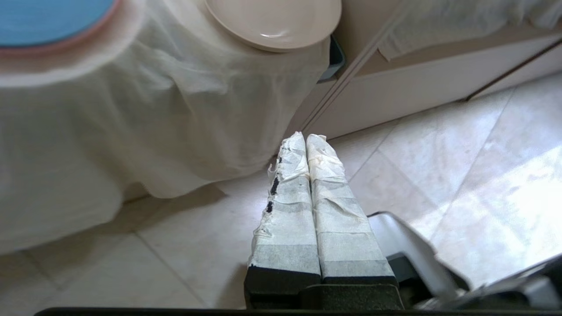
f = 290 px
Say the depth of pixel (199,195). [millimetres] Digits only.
771
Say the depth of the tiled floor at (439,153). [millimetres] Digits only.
1056
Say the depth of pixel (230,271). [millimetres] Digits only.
731
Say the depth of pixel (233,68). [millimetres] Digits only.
374
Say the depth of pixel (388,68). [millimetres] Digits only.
555
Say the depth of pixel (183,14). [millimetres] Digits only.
363
